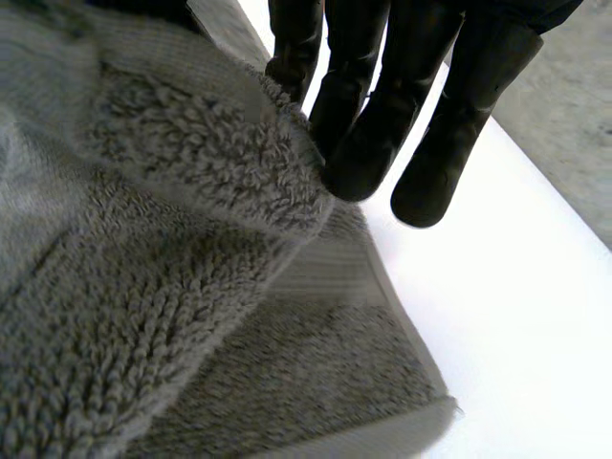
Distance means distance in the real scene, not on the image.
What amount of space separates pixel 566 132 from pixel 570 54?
8.7 cm

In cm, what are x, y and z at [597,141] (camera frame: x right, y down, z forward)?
(33.3, -9.7, 42.2)

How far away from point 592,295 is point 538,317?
105 mm

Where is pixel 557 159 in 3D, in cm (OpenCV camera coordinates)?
(31.0, -8.2, 45.3)

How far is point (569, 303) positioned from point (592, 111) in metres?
0.242

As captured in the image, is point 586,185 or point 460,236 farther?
point 586,185

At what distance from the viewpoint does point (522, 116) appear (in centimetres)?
47.1

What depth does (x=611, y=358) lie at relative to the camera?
300mm

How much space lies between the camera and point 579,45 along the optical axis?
41.7 centimetres

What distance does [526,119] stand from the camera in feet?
1.538

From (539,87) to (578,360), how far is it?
33.1 cm

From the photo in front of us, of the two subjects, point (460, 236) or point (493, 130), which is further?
point (493, 130)

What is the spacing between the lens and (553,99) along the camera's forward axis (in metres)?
0.445

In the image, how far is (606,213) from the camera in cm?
42.9

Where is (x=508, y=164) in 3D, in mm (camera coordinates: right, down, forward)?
(232, -69, 422)

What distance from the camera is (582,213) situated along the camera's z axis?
0.443 meters

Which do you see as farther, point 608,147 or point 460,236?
point 608,147

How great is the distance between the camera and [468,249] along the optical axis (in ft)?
0.957

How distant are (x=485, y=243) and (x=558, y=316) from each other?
0.082 m

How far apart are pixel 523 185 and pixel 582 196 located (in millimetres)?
94

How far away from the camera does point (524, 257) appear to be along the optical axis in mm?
325
